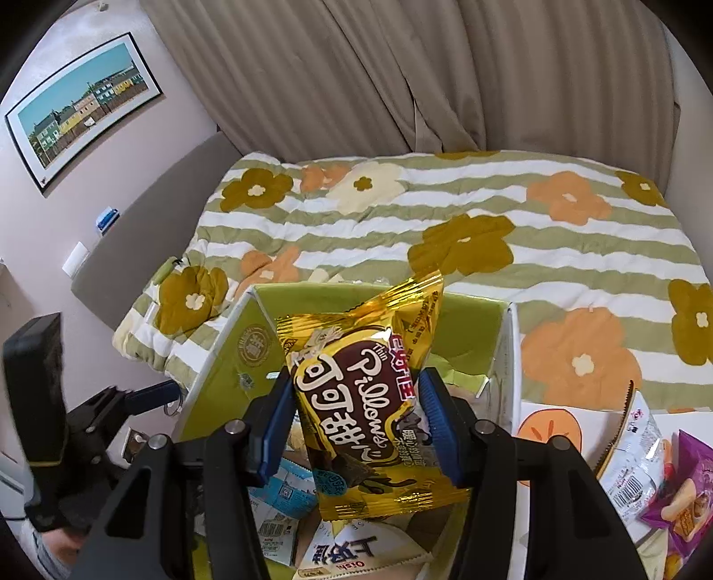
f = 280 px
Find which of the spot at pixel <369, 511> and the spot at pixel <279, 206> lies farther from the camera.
spot at pixel <279, 206>
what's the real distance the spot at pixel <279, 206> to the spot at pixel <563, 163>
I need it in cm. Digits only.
102.8
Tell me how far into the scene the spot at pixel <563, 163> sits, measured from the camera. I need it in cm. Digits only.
63.3
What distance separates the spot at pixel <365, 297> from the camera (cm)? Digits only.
22.6
